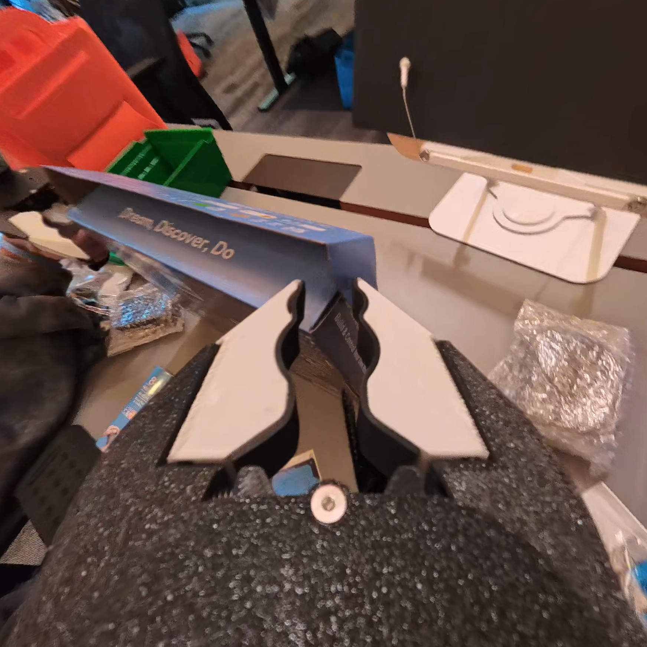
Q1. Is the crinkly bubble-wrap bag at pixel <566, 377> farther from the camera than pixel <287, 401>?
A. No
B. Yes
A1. B

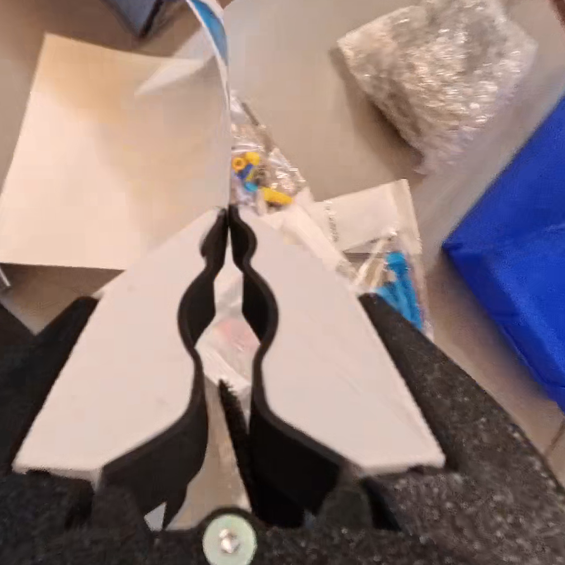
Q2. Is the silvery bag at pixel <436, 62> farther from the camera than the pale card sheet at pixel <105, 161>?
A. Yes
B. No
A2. A

